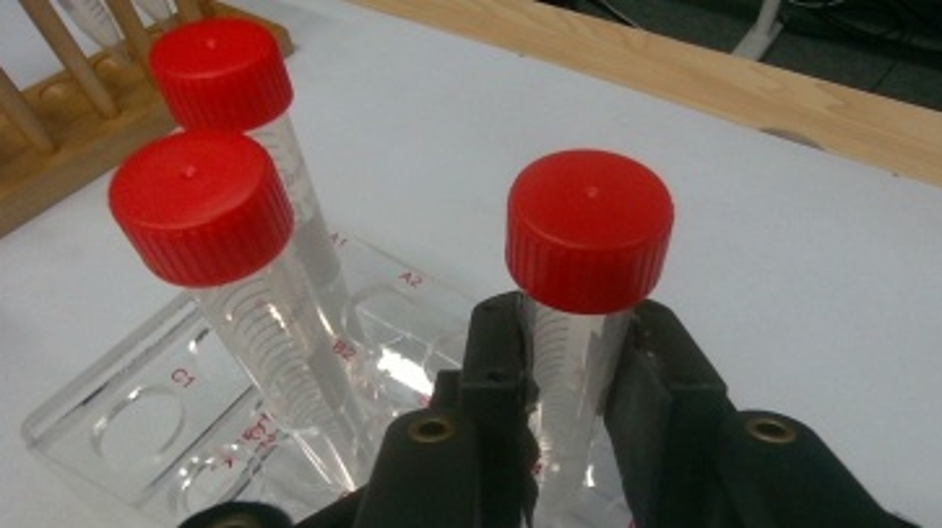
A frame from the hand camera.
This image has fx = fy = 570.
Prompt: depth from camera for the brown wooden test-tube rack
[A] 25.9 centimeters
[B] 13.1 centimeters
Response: A

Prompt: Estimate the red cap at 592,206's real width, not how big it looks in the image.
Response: 1.6 centimeters

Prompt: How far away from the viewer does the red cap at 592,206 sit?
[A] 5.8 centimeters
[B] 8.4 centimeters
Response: A

